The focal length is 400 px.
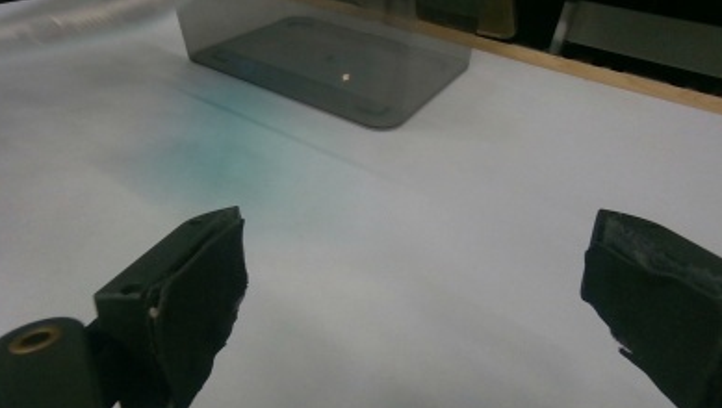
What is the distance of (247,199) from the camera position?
0.239m

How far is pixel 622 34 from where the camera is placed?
4.836 ft

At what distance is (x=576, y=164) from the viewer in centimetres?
27.4

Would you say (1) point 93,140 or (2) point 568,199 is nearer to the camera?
(2) point 568,199

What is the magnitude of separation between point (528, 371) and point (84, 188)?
25.9 centimetres

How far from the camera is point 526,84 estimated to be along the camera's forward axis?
0.365 metres

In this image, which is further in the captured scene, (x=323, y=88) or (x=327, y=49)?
(x=323, y=88)

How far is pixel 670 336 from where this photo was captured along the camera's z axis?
0.066m

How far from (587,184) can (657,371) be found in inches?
8.45

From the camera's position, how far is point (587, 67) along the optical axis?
17.68 inches

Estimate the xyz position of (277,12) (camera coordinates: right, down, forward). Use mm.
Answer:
(-58, -134, 283)

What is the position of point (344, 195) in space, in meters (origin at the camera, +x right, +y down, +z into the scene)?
(-0.010, -0.005, 0.243)

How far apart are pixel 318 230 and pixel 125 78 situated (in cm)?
25.1

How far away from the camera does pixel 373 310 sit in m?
0.184

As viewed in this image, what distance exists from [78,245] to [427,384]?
7.33 inches

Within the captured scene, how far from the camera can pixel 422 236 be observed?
22.0 cm

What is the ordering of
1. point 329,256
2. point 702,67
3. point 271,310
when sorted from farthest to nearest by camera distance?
point 702,67 → point 329,256 → point 271,310

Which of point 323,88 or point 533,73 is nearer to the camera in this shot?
point 323,88

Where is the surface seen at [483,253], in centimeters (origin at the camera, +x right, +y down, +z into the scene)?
(6.5, 2.6, 21.2)

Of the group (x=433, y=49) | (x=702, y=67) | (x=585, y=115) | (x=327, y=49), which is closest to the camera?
(x=327, y=49)

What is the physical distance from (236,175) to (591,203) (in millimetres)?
221

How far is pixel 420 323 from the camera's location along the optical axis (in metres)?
0.180

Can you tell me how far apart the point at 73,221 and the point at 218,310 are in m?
0.195
